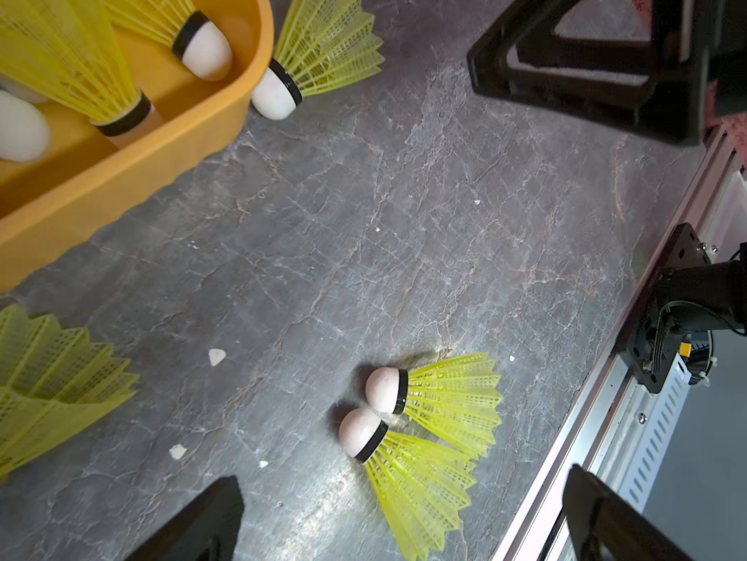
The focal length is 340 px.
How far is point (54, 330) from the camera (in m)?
0.16
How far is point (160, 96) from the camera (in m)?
0.19
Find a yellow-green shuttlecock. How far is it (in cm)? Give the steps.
Position in the image: (419, 474)
Edges: (375, 494), (454, 450)
Span in the image = sqrt((454 - 375)^2 + (494 - 450)^2) = 90 px
Actual span ≈ 5.1 cm
Distance = focal length * actual span / span in the image = 340 * 5.1 / 90 = 19.3 cm
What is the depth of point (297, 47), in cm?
19.4
